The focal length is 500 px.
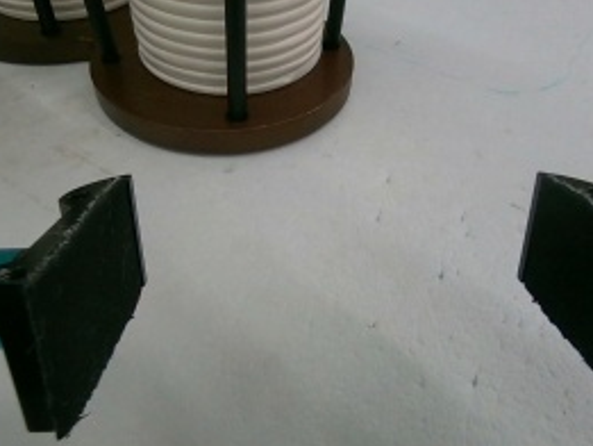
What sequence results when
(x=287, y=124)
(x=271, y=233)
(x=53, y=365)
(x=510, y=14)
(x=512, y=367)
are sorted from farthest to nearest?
(x=510, y=14)
(x=287, y=124)
(x=271, y=233)
(x=512, y=367)
(x=53, y=365)

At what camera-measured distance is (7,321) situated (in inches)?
2.46

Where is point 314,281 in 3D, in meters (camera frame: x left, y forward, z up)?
(-0.005, 0.143, -0.017)

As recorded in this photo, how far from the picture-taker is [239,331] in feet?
0.430

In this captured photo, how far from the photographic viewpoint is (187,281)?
0.141 metres

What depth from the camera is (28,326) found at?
6.3 centimetres

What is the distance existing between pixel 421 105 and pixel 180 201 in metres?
0.109

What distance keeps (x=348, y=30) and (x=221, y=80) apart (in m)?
0.098

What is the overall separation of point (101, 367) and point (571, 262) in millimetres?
85

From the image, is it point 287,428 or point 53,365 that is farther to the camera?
point 287,428

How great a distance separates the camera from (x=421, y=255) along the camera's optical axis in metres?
0.151

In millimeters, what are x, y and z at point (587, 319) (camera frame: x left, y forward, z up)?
(-51, 86, -17)

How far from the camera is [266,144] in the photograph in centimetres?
17.9

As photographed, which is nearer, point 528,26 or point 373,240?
point 373,240

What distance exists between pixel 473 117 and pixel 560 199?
0.390 ft

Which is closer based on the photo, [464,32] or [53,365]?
[53,365]

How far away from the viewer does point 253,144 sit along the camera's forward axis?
17.7 centimetres

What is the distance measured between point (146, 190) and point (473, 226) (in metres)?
0.108

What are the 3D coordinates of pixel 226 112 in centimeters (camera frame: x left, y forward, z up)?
(2.5, 17.7, 3.9)

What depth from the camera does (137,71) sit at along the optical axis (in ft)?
0.629

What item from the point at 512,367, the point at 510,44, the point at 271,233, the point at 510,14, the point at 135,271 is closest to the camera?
the point at 135,271

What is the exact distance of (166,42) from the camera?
173 mm

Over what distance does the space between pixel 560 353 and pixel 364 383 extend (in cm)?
5.4
